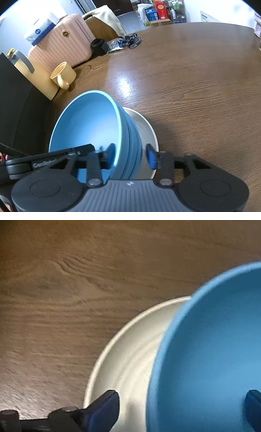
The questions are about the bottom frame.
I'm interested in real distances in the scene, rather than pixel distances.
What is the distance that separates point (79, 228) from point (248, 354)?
22.5 cm

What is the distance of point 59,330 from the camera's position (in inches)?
9.56

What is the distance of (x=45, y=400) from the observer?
0.708ft

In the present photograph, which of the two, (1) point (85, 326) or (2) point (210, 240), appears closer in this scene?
(1) point (85, 326)

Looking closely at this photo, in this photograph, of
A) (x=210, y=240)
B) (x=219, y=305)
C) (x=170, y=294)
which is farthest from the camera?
(x=210, y=240)

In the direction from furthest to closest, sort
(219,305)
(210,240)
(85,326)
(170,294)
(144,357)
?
(210,240), (170,294), (85,326), (144,357), (219,305)

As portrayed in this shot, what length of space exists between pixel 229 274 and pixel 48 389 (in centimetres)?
16.7

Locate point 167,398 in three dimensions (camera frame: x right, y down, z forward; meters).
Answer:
(0.017, 0.034, 0.127)

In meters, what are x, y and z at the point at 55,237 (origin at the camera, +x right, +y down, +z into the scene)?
(-0.083, -0.094, 0.286)

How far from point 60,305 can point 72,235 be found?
86 mm

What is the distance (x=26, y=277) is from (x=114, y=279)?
8.8 centimetres

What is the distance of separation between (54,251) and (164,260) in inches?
4.57

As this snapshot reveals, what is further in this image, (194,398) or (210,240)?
(210,240)

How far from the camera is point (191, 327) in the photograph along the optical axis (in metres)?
0.13

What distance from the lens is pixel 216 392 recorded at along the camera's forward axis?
0.499 ft

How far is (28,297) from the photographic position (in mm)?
253

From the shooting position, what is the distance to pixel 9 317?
0.24 metres

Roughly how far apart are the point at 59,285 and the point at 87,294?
0.097 ft

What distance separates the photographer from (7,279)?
0.26m

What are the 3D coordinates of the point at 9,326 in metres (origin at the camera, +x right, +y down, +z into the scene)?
(-0.110, 0.000, 0.239)

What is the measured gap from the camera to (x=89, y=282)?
266 mm

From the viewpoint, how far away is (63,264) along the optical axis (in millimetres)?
272

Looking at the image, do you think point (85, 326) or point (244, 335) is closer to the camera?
point (244, 335)
